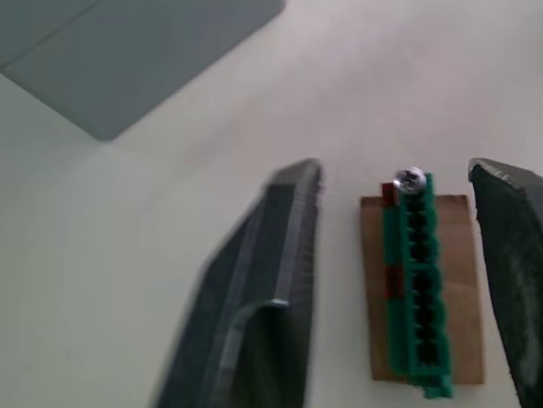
1. Next: overall length of the green terminal block seen at (420, 345). Reply in plain English.
around 4.7 centimeters
2. Where along the depth axis is the green terminal block seen at (420, 345), counting from the camera? Reply in plain English.
Looks like 10.7 centimeters.
